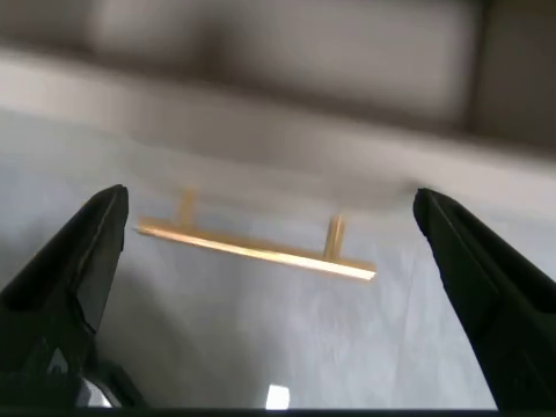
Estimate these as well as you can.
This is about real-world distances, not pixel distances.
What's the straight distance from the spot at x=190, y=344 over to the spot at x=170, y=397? 9.3 centimeters
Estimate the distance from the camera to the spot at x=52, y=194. 64.2 centimeters
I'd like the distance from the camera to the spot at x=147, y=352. 63.0 centimeters
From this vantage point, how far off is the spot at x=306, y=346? 64.0 centimeters
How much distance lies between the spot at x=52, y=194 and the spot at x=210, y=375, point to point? 42.1 centimeters
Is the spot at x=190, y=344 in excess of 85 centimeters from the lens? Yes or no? no
